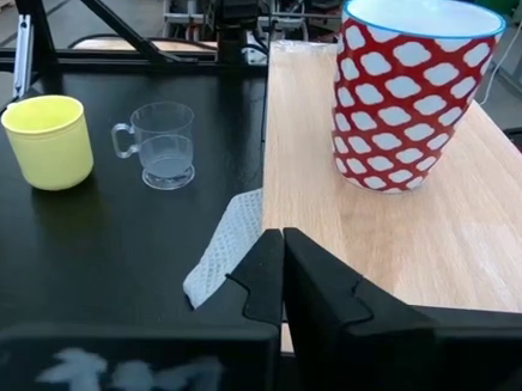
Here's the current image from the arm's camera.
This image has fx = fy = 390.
In real life, the yellow mug is about 12 centimeters long.
The distance from the camera to the yellow mug is 42 centimeters.
